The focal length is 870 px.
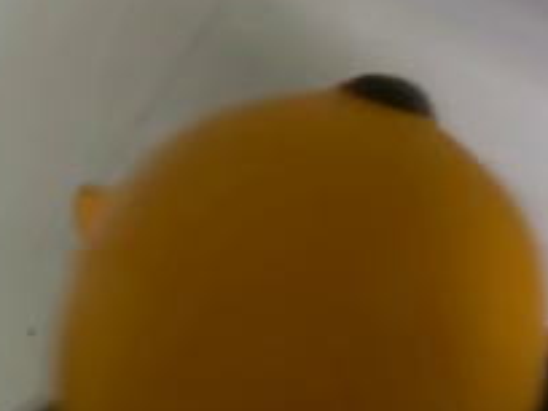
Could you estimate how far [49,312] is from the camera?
0.20 metres

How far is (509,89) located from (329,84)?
4.6cm

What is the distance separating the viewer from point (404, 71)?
22.1cm

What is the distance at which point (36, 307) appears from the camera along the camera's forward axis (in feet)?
0.67

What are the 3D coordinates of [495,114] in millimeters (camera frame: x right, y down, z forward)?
(56, -23, 216)

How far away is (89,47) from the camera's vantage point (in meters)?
0.23

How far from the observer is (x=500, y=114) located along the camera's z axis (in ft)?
0.71

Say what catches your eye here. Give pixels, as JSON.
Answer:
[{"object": "orange soft toy", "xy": [307, 307]}]

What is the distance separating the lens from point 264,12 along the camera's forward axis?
230 millimetres

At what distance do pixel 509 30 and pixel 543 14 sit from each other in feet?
0.04

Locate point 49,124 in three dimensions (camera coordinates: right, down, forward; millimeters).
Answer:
(-57, -21, 221)

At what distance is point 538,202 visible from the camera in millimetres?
207

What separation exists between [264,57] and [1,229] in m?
0.08

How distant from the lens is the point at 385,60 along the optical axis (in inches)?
8.78

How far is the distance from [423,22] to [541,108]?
38mm
